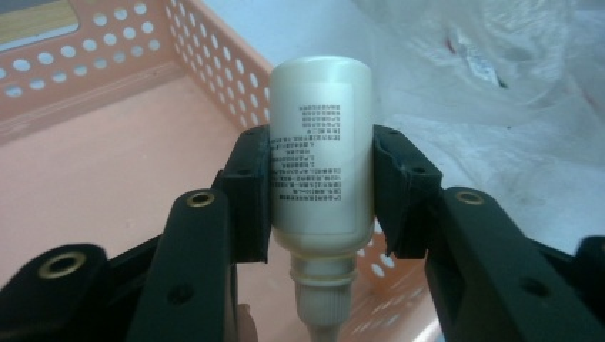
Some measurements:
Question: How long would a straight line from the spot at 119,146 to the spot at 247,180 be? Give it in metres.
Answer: Around 0.193 m, point to point.

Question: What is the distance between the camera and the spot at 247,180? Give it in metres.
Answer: Depth: 0.079 m.

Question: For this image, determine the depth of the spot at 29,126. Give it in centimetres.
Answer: Approximately 23.2 cm.

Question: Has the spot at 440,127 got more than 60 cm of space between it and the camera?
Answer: No

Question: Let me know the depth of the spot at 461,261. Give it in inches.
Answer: The spot at 461,261 sits about 2.5 in away.

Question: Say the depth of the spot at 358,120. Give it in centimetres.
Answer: Roughly 9.7 cm.

